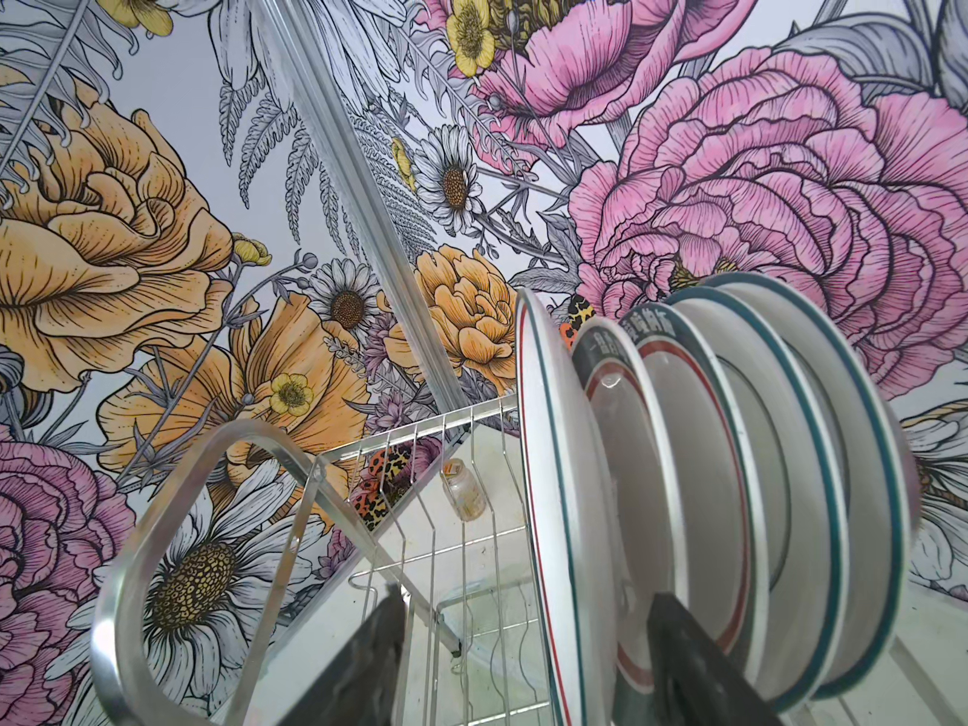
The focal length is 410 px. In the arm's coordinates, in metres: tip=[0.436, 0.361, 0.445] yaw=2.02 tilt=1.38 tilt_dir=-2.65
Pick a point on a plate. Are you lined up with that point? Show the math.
Plate: at (874, 480)
Spot straight below the gripper: (557, 671)
Gap right in the picture: about 0.101 m
Gap up in the picture: about 0.035 m
Picture right, in the arm's axes = (cos(yaw), sin(yaw)) = (cos(2.02), sin(2.02)) = (-0.434, 0.901)
Picture up, in the arm's axes = (-sin(yaw), cos(yaw)) = (-0.901, -0.434)
Move = gap right * picture right + gap up * picture up = 0.101 * (-0.434, 0.901) + 0.035 * (-0.901, -0.434) = (-0.075, 0.076) m
New position = tip + move = (0.436, 0.361) + (-0.075, 0.076) = (0.361, 0.437) m
Distance to move = sqrt((-0.075)^2 + 0.076^2) = 0.107 m
Lined up (within 0.02 m)? 0.107 >= 0.02, so no
